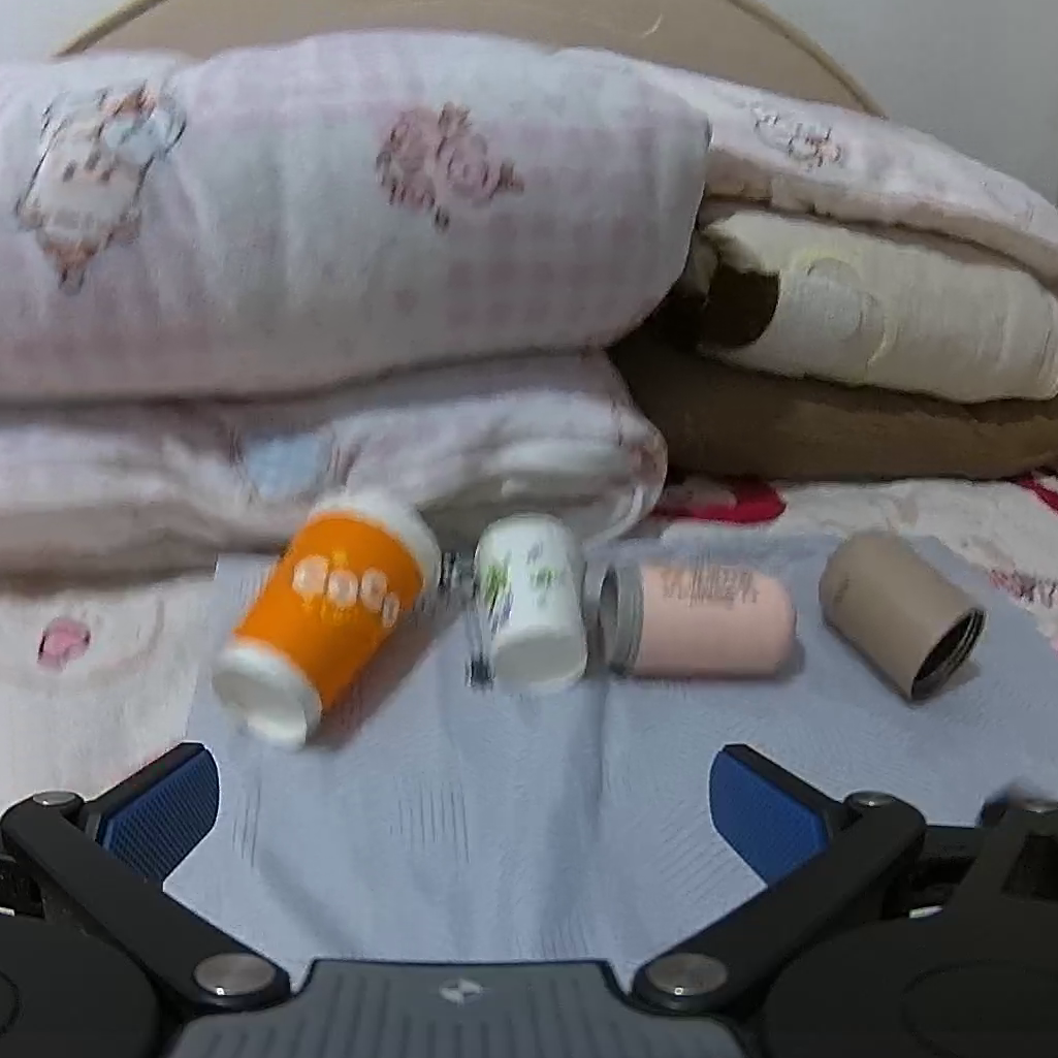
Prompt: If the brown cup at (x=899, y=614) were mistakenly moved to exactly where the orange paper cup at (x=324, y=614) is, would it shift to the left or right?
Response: left

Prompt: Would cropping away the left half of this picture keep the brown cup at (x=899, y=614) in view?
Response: yes

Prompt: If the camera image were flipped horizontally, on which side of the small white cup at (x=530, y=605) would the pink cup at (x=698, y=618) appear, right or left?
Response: left

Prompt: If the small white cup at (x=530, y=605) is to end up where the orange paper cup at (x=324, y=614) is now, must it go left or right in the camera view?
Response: left

